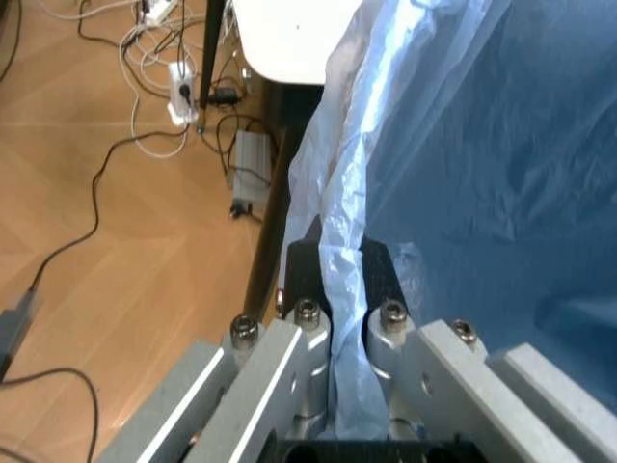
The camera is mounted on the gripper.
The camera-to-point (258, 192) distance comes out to 43 in.
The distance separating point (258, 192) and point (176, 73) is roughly 17 in.
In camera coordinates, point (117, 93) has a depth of 46 in.
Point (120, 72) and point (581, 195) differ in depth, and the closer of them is point (581, 195).
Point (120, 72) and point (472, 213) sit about 55 in from each other.
